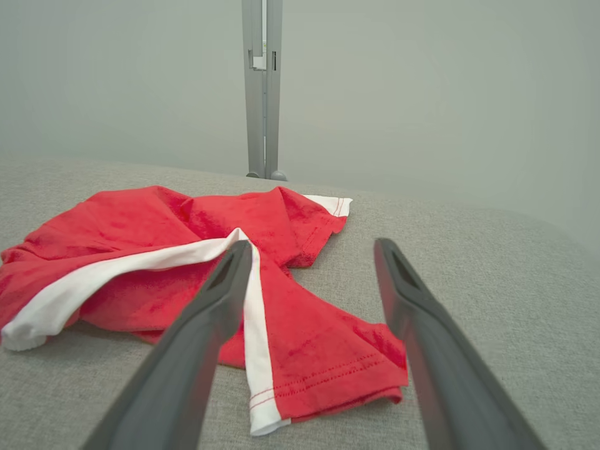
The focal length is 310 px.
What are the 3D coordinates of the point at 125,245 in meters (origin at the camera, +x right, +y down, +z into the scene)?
(-0.132, 0.016, 0.234)

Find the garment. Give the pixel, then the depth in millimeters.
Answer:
[152, 262], 200 millimeters

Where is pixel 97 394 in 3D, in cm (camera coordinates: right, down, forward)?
(-11.8, 9.9, 17.8)

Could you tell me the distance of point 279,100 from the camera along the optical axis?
0.67 m

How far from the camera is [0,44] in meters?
0.68

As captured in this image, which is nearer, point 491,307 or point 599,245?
point 491,307

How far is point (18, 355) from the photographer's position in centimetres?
19.2

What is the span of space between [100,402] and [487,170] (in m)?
0.77

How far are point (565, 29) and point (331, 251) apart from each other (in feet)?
2.05

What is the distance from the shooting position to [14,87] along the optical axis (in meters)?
0.73

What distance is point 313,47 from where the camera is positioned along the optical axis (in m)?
0.61

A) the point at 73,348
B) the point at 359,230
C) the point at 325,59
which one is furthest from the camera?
the point at 325,59

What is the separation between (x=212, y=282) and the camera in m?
0.09

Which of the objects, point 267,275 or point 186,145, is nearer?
point 267,275

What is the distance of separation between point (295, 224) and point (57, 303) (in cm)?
19.2

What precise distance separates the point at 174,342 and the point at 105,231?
20.8 cm

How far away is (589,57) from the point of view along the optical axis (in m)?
0.54

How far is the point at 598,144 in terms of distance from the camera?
609 mm
